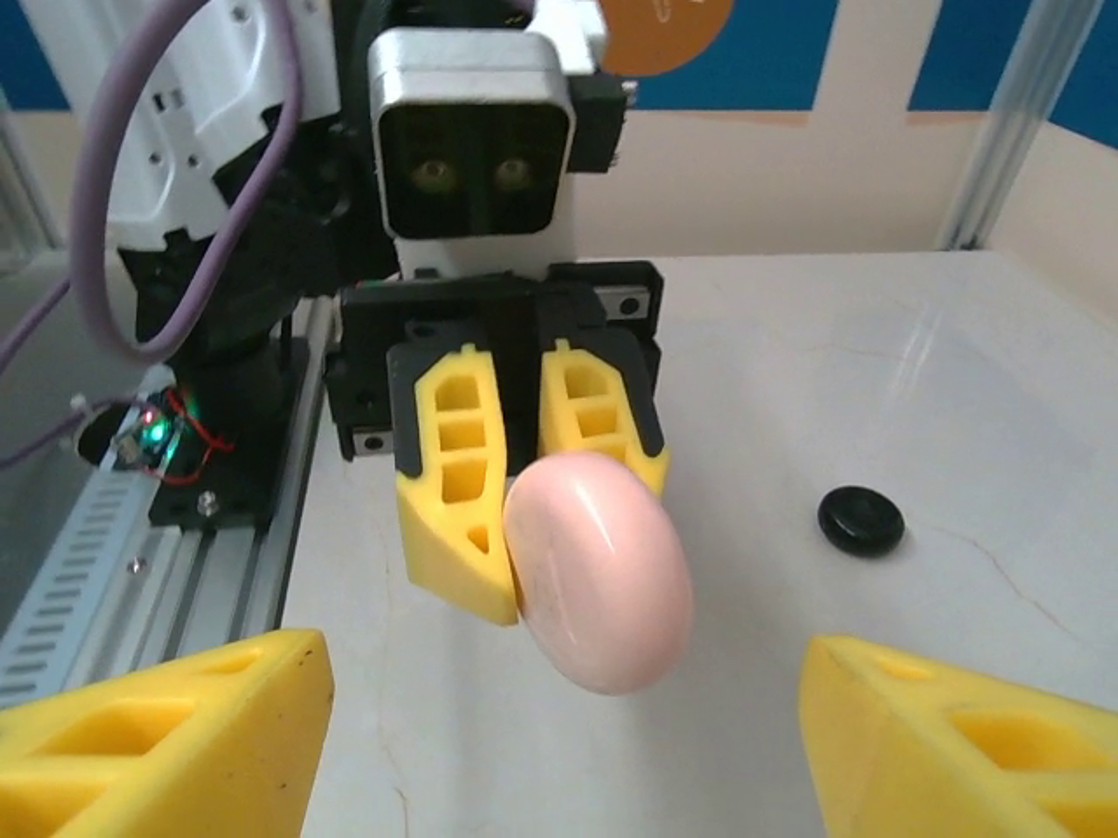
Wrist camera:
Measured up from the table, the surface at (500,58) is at 28.1 cm.
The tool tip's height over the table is 22.6 cm.
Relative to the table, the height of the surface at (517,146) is 26.4 cm.
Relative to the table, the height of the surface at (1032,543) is 0.0 cm.
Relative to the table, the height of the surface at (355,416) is 18.2 cm.
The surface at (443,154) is 26.2 cm above the table.
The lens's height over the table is 31.1 cm.
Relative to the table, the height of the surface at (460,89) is 27.7 cm.
